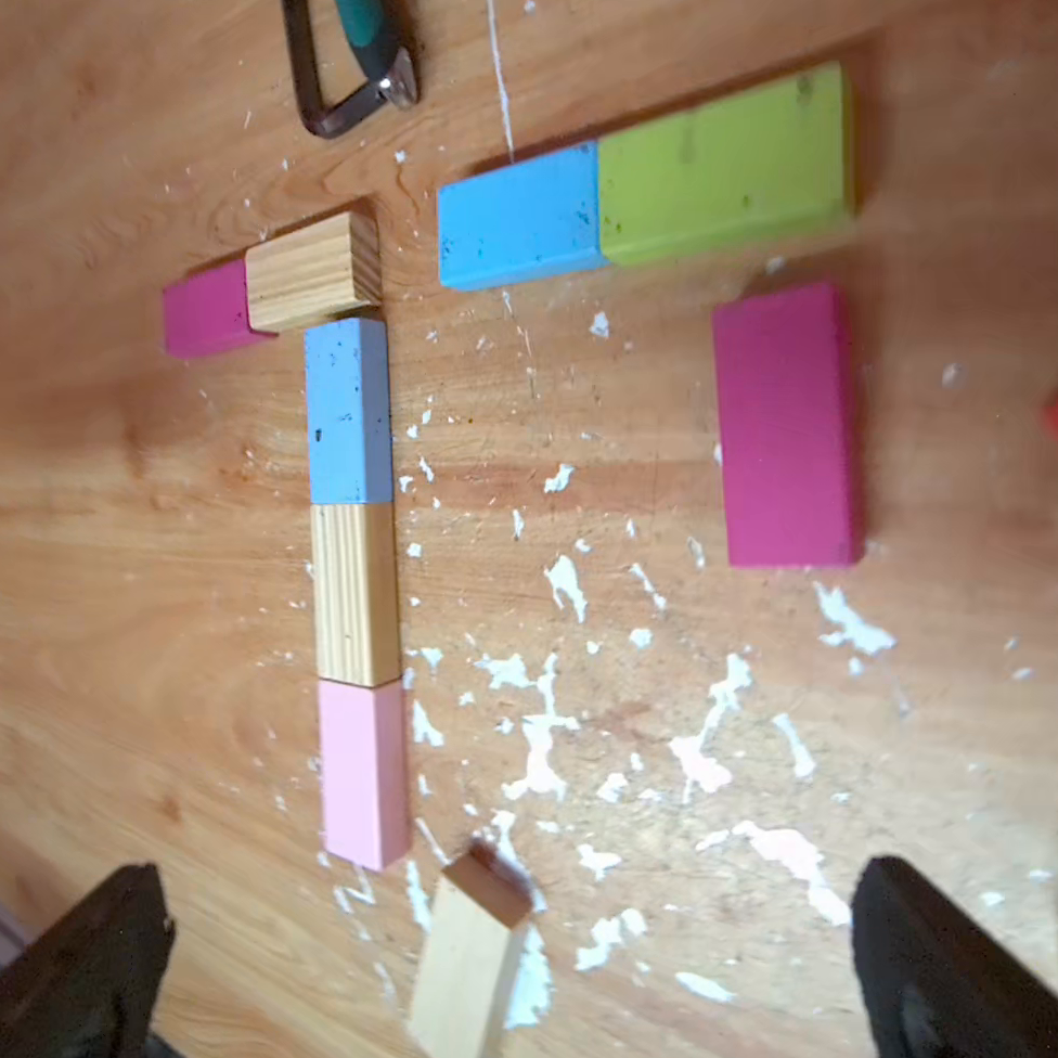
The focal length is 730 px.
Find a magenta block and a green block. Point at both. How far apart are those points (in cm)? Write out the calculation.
Magenta block: at (785, 390), depth ≈ 17.0 cm
Green block: at (726, 173), depth ≈ 17.7 cm
Gap across the image ≈ 5.1 cm
Depth gap = 17.7 − 17.0 = 0.7 cm
Straight-line distance = √(gap across the image² + depth gap²) = √(5.1² + 0.7²) = 5.1 cm
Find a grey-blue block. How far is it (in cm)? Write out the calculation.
Position in the image: (517, 215)
Edge pixels: (509, 166), (531, 279)
Apparent size = √((531 − 509)² + (279 − 166)²) = 115 px
Real size ≈ 3.2 cm
Distance = focal length × real size / apparent size = 730 × 3.2 / 115 = 20.3 cm
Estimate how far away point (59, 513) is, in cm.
42.8
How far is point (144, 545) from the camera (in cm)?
37.3
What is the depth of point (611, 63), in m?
0.212
